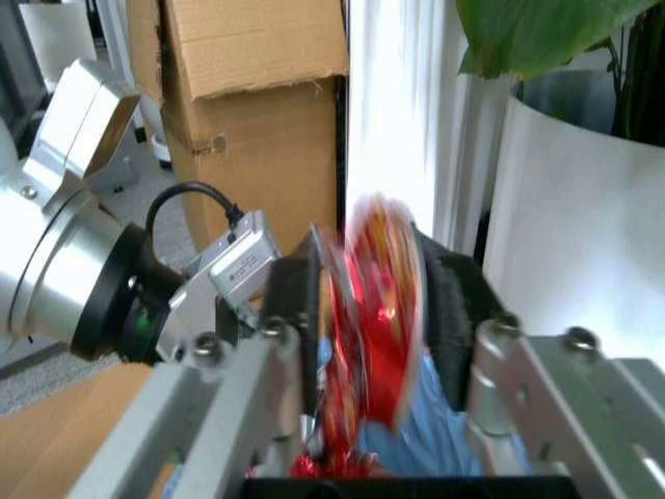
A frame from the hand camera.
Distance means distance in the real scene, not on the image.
The Euclidean distance from point (619, 201) to point (32, 387) measures 104.5 cm.
The picture puts point (619, 201) at a depth of 32.5 cm.
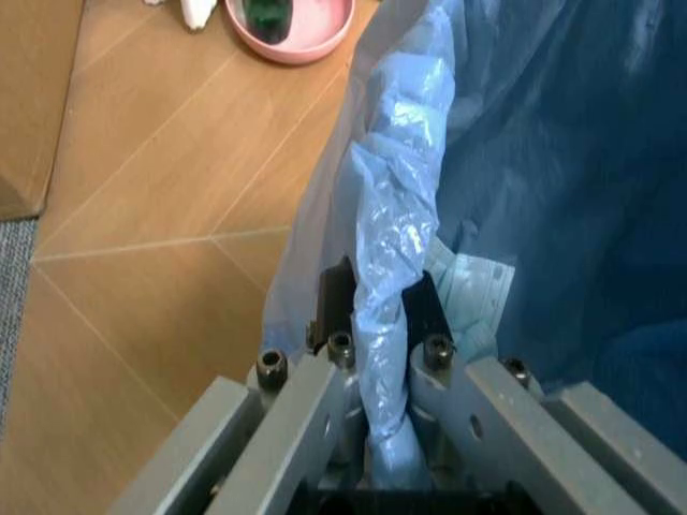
The Euclidean distance from point (187, 42) to the crinkly light-blue bag at (557, 160) measures 52.7 cm.
The picture puts point (209, 279) at a depth of 41.1 cm.
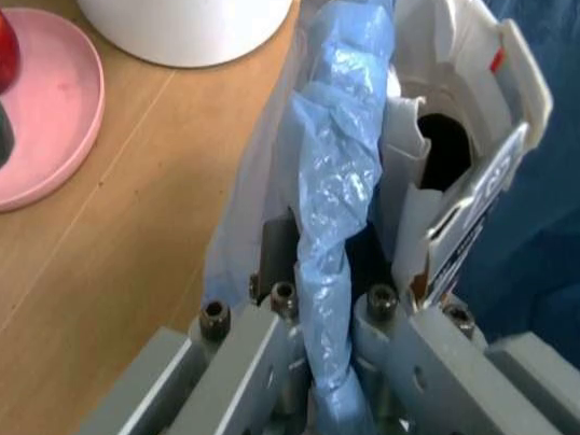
The Euclidean distance from point (286, 15) to point (111, 122) measures 27.1 cm.
The picture puts point (184, 275) at a depth of 38.2 cm.
